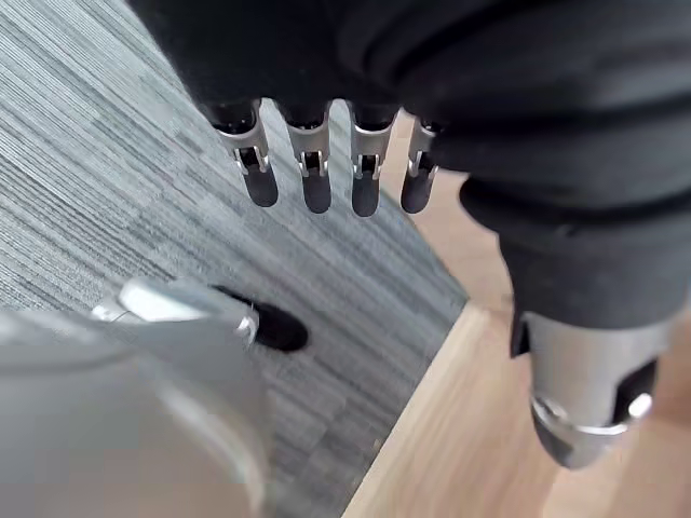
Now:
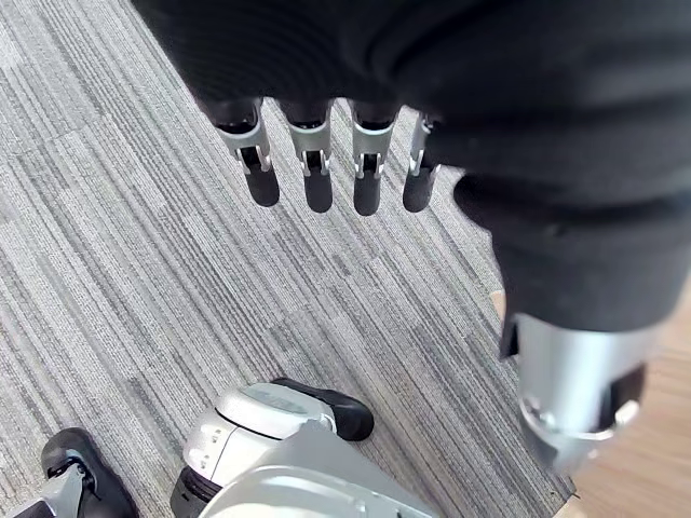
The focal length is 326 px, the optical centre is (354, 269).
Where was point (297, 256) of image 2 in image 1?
[130, 141]
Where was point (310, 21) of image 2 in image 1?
on the gripper
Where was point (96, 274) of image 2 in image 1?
out of view
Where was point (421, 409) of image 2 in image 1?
[318, 267]
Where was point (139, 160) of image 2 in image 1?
out of view
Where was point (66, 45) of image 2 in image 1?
out of view
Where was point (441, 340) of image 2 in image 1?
hidden
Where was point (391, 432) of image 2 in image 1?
[294, 295]
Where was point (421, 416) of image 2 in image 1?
[320, 273]
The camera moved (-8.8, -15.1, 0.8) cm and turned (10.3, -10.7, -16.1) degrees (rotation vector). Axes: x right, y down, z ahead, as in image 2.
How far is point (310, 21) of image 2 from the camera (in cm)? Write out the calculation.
Match in image 1: it moves with the camera, so can't triangulate
Depth by eye ≈ 6.0 cm
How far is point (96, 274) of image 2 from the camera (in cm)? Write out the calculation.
Match in image 1: out of view, so can't triangulate
Depth by eye ≈ 52.1 cm
